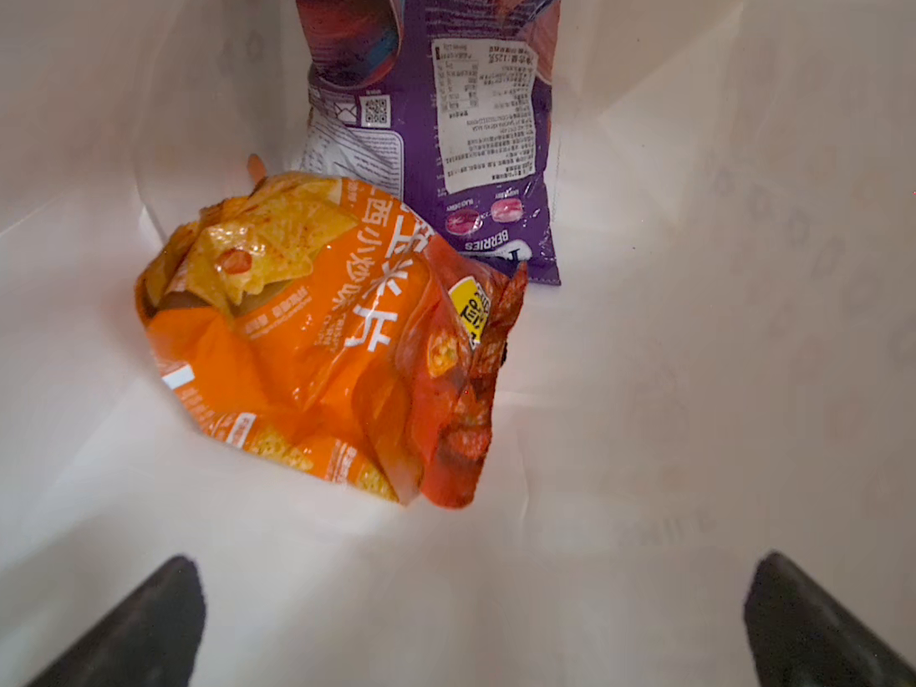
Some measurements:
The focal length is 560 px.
The lateral move that lines the hand up with the orange packet at [317, 345] is 5 cm left.
In the wrist camera view, aligning the jaws with the purple packet at [455, 76] takes a move of 1 cm left and 4 cm up.
